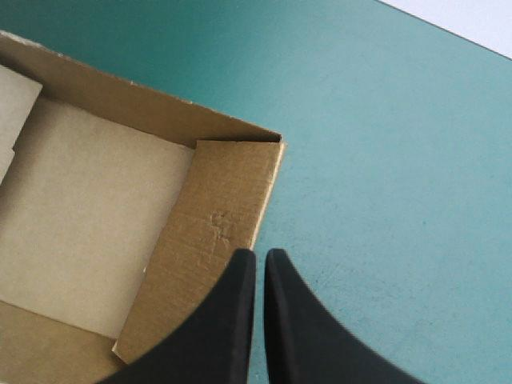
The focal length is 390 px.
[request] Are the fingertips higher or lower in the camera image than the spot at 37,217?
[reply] In the camera image, the fingertips appear lower than the spot at 37,217.
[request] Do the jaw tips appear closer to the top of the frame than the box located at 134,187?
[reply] No.
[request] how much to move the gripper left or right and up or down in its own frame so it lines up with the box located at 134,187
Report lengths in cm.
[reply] Move the gripper 11.0cm to the left and 6.4cm down.
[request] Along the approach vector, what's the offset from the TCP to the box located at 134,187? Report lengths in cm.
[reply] Approximately 22.3cm.
